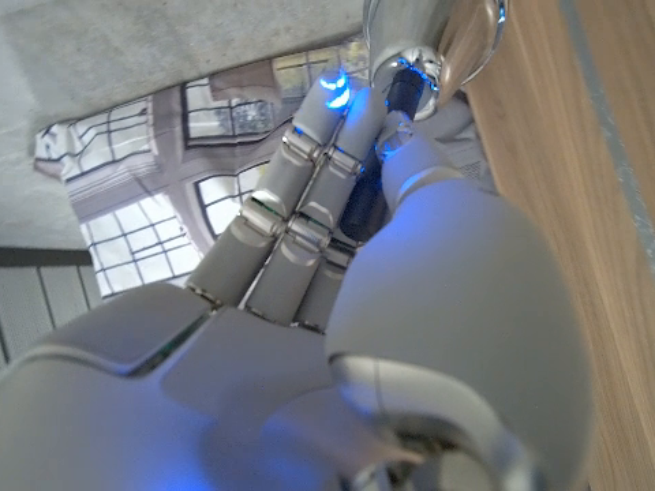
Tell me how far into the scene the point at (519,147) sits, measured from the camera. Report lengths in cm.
50.9
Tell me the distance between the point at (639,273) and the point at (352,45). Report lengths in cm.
58.0
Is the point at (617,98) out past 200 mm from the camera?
yes
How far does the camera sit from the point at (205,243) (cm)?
57.0
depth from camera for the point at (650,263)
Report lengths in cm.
34.6
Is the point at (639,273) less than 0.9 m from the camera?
yes
